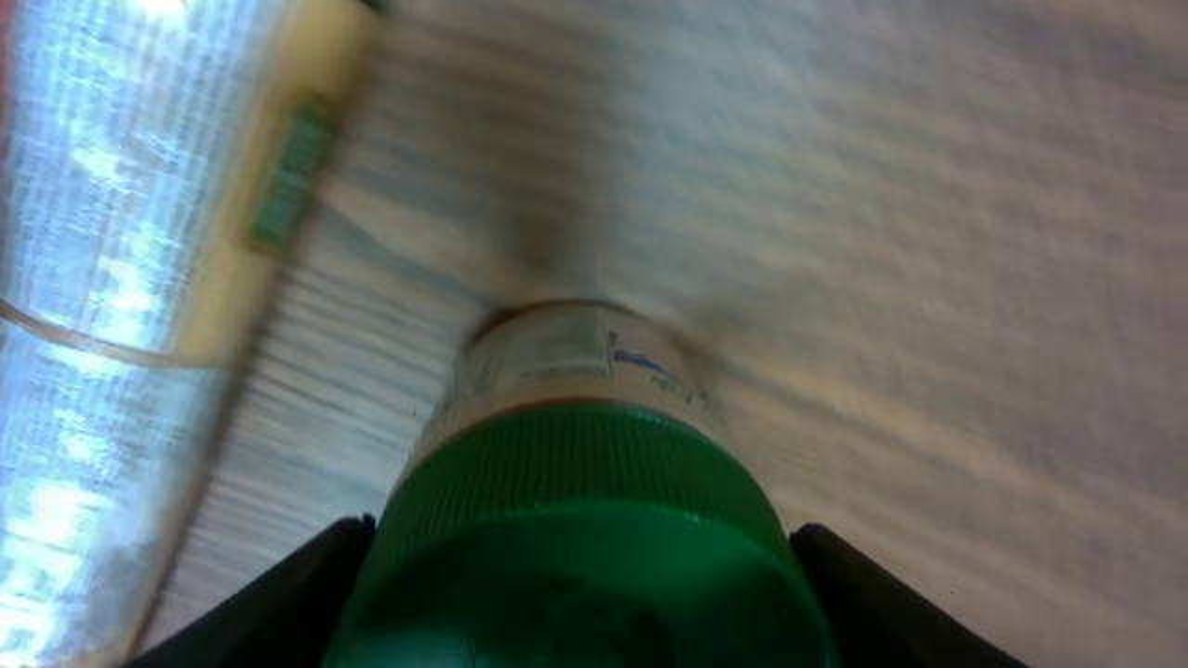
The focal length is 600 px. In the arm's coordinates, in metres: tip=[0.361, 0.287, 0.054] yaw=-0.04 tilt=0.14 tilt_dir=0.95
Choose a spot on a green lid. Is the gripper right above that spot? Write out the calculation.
Green lid: pixel (580, 548)
Where the gripper would land: (570, 398)
Error right in the picture ≈ -0.003 m
Error up in the picture ≈ 0.020 m, after correcting for the viewing angle (in raw pixels, the point is below the landing spot)
Picture right, in the arm's axes = (cos(yaw), sin(yaw)) = (cos(-0.04), sin(-0.04)) = (0.999, -0.040)
Picture up, in the arm's axes = (-sin(yaw), cos(yaw)) = (0.040, 0.999)
Move = error right × picture right + error up × picture up = -0.003 × (0.999, -0.040) + 0.020 × (0.040, 0.999) = (-0.002, 0.020) m
Target = tip + move = (0.361, 0.287) + (-0.002, 0.020) = (0.359, 0.307) m
Distance to move = √((-0.002)² + 0.020²) = 0.02010 m
Lined up (within 0.02 m)? 0.02010 ≥ 0.02, so no
